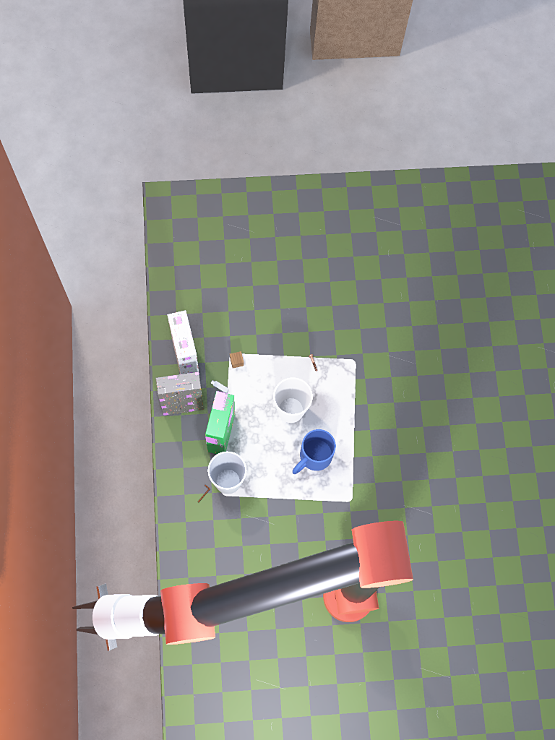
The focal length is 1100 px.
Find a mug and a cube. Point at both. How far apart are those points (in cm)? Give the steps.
Mug: at (316, 451), depth ~ 231.4 cm
Cube: at (236, 360), depth ~ 234.6 cm
Difference in the image plane ~ 25.5 cm
Depth difference = 234.6 - 231.4 = 3.2 cm
Distance = sqrt(difference in the image plane**2 + depth difference**2) = sqrt(25.5**2 + 3.2**2) = 25.7 cm
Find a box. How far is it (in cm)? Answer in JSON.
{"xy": [220, 423], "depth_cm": 216.8}
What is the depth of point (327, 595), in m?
2.199
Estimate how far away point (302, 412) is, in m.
2.231
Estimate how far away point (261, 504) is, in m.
2.285
